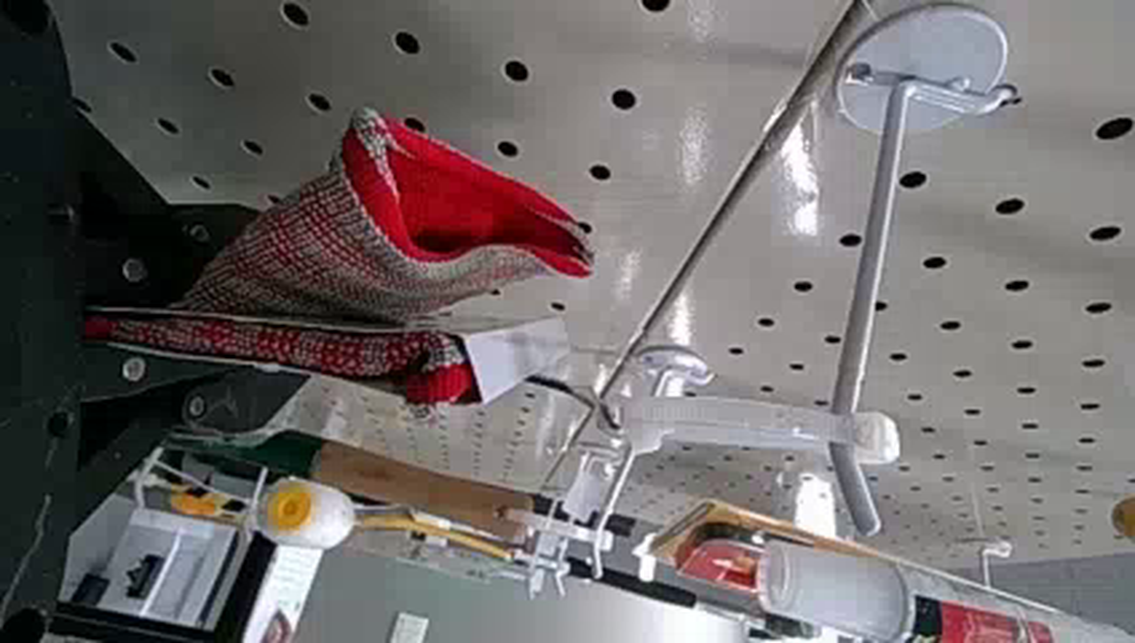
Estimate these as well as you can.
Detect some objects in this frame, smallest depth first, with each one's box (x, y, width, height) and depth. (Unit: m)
- metal pegboard hook: [830, 5, 182, 531]; 0.126 m
- metal pegboard hook: [543, 3, 330, 482]; 0.158 m
- metal pegboard hook: [634, 346, 81, 51]; 0.283 m
- metal pegboard hook: [980, 541, 35, 46]; 0.444 m

